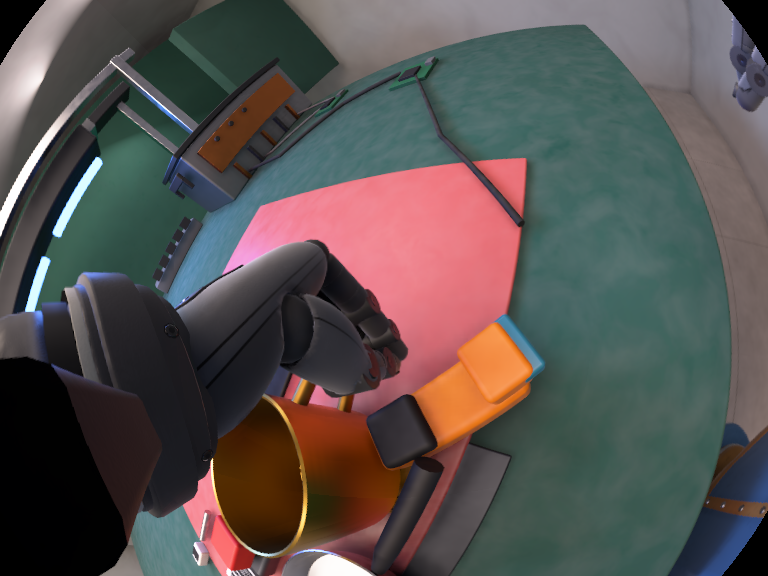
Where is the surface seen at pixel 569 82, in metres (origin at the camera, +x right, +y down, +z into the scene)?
(0.353, -0.391, 0.313)

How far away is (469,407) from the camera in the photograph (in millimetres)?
167

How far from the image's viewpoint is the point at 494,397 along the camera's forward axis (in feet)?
0.448

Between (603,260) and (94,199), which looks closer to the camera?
(603,260)

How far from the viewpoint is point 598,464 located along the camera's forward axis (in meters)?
0.128

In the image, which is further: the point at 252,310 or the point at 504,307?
the point at 504,307

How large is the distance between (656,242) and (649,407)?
159 mm

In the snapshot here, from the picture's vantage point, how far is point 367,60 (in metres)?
1.865

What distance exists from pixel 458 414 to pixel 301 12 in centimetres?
298.6

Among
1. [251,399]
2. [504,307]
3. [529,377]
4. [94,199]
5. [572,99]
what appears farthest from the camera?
[94,199]

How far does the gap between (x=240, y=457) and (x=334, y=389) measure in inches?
7.73

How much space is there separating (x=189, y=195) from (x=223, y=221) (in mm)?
454

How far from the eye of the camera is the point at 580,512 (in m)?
0.115

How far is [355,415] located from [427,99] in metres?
0.614

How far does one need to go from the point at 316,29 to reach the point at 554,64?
2482 mm

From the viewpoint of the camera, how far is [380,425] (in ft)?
0.604

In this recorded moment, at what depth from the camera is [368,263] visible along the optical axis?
13.88 inches

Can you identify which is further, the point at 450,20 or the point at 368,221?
the point at 450,20

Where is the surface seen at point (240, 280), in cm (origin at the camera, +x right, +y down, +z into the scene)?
(-4.4, -0.2, 7.4)

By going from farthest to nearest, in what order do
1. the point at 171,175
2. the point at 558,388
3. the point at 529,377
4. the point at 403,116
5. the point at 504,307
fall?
the point at 171,175, the point at 403,116, the point at 504,307, the point at 558,388, the point at 529,377

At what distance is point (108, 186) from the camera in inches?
50.10

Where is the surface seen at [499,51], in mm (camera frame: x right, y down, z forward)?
(327, -670, 496)

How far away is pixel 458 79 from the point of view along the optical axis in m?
0.505
